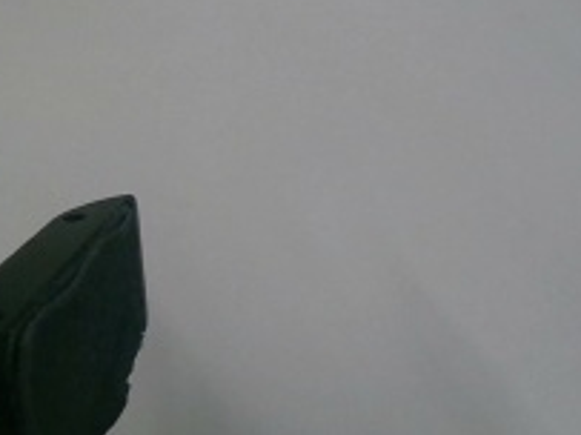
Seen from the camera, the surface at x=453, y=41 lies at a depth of 27.9cm.
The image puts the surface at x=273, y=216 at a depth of 18.1cm.
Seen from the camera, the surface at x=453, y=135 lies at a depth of 23.3cm.
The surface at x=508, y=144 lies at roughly 24.0cm from the camera.
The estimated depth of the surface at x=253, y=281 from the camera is 16.5cm.
